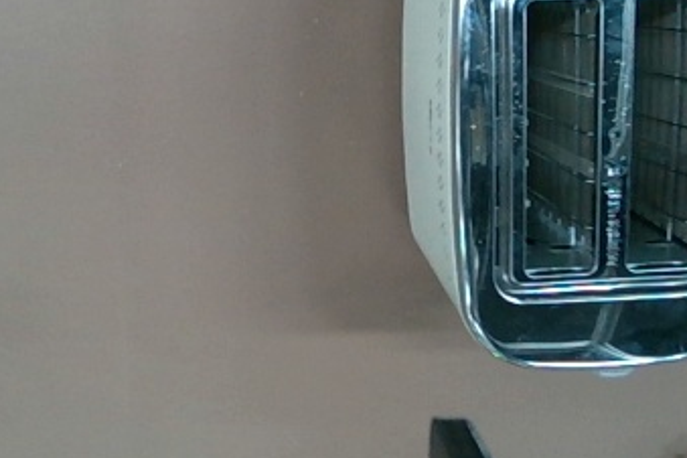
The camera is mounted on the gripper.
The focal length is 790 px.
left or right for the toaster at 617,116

Right.

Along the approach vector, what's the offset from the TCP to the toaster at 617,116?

9.1 inches.

